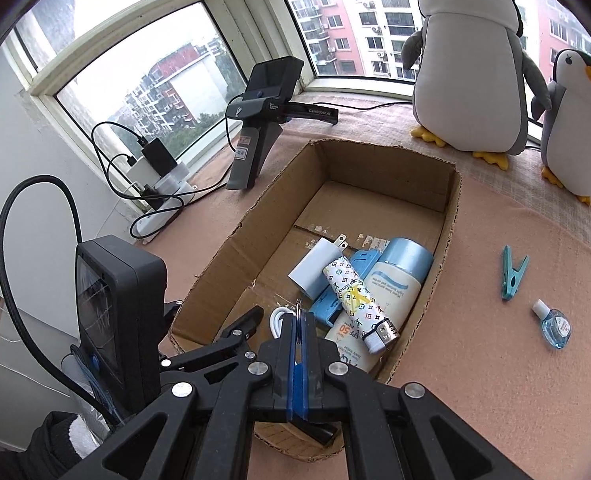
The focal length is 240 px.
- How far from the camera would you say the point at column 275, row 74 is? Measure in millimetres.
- Estimated at 299 millimetres.
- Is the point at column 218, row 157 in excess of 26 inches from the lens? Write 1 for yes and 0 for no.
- 0
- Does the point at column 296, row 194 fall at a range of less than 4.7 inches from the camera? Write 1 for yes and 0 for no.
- 0
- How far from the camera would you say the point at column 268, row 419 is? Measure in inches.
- It's 2.4 inches away.
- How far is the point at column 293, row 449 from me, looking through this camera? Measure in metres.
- Around 0.110 metres.
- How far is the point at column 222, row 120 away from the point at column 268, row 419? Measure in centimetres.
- 57.1 centimetres
